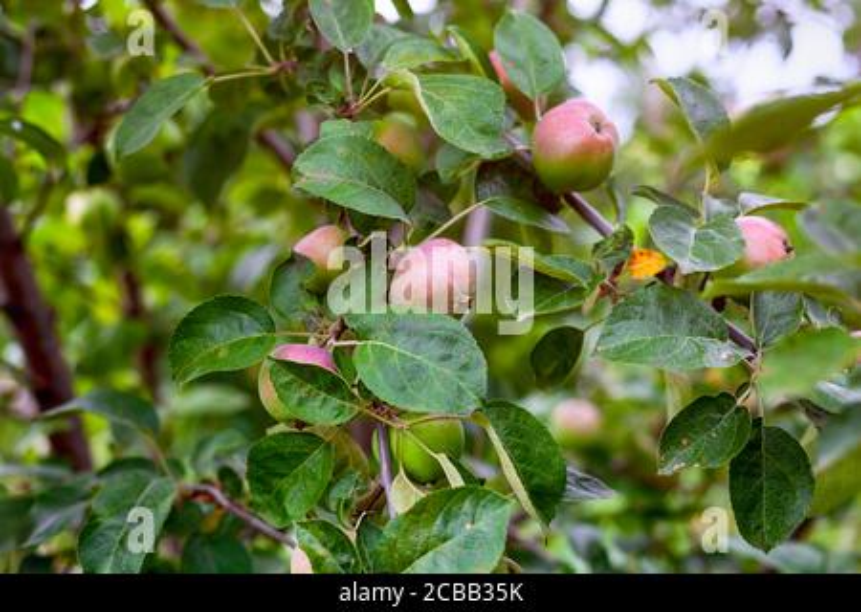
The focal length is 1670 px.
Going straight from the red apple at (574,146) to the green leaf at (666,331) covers fifteen centimetres.
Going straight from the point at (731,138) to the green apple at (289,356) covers twenty-seven centimetres.
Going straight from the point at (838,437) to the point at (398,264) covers twenty-nine centimetres.
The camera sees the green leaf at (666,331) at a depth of ninety-one centimetres.
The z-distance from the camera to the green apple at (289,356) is ninety-two centimetres.
